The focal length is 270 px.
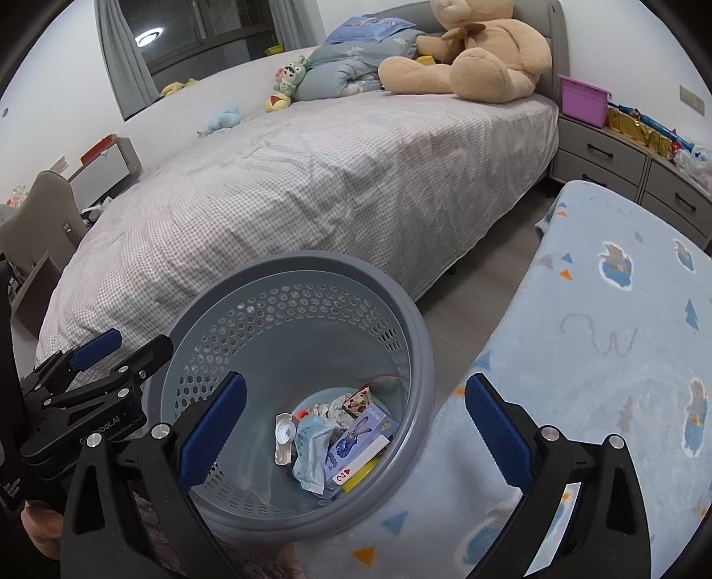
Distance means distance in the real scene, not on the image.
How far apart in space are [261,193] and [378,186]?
0.636 feet

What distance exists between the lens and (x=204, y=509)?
0.12 meters

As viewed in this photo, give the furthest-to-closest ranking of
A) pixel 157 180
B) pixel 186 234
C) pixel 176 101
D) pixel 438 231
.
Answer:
pixel 176 101, pixel 157 180, pixel 438 231, pixel 186 234

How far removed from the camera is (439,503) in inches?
5.08

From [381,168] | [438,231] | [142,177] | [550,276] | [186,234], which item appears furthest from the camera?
[142,177]

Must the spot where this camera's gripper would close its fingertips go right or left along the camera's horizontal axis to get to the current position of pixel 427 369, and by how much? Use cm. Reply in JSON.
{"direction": "right", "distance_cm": 4.5}

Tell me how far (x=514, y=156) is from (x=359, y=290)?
2.404 feet

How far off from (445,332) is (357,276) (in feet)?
1.73

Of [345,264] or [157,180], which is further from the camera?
[157,180]

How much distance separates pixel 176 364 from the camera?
9.42 inches

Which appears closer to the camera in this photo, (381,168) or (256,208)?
(256,208)

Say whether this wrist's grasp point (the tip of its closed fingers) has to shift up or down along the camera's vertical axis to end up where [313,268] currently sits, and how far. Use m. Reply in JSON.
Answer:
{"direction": "up", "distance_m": 0.067}

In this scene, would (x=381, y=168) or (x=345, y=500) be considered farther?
(x=381, y=168)

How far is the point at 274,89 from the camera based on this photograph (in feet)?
4.00

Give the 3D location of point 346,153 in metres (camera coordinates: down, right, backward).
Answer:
(-0.229, -0.016, -0.391)

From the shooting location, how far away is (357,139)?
1.358 feet

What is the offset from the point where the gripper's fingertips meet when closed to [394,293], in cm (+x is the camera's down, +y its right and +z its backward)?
(-4.0, 2.9, -8.5)

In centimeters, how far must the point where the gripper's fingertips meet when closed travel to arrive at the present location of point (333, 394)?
33.1

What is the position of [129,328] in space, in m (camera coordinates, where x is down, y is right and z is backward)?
(0.041, -0.312, -0.278)

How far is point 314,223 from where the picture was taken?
388 millimetres

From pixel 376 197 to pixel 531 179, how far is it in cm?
74.6

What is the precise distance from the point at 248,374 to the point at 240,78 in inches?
71.80

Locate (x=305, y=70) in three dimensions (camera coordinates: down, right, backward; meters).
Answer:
(-1.270, -0.284, -1.112)

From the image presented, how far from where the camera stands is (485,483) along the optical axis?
0.428 ft

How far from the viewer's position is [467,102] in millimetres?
622

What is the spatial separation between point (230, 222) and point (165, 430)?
32.2 centimetres

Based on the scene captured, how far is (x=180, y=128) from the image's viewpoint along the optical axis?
114.7 cm
